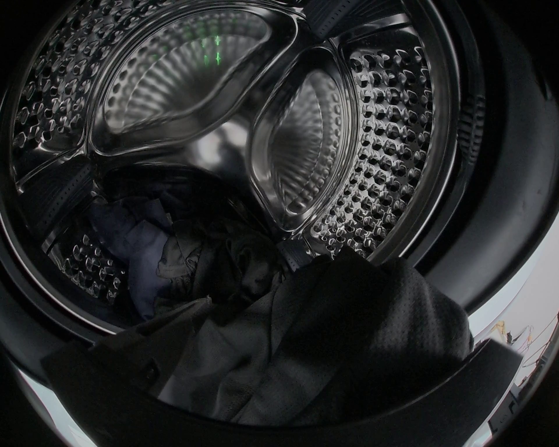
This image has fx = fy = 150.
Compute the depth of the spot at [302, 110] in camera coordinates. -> 21.4 centimeters
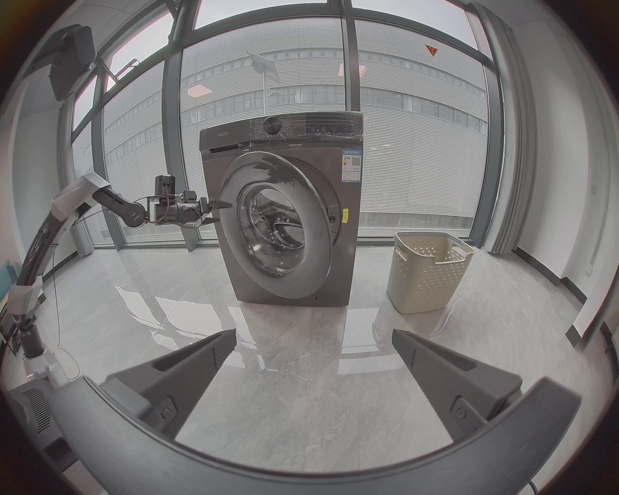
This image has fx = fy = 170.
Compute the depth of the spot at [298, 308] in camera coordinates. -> 82.8 centimeters
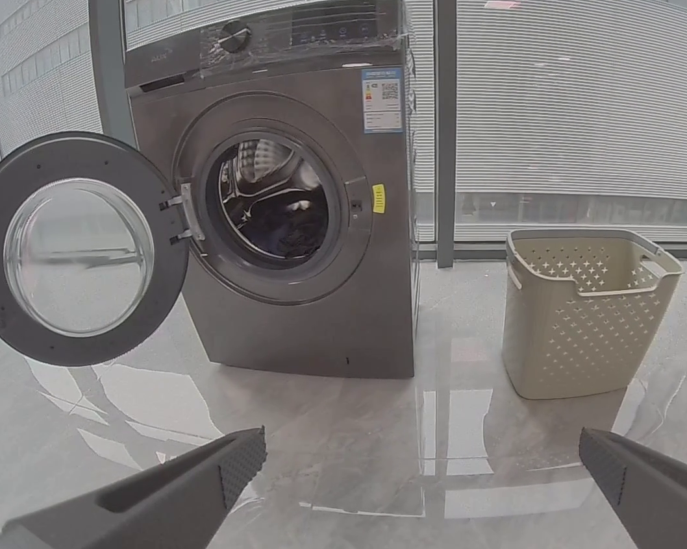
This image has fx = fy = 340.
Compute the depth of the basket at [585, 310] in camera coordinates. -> 54.8 centimeters
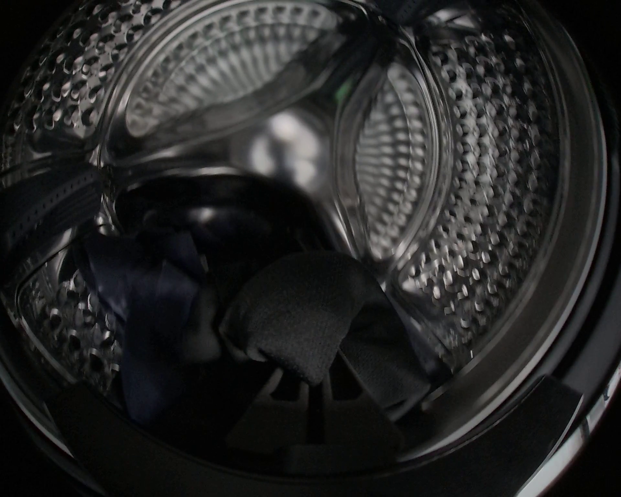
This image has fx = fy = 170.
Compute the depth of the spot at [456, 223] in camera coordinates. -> 19.0 centimeters
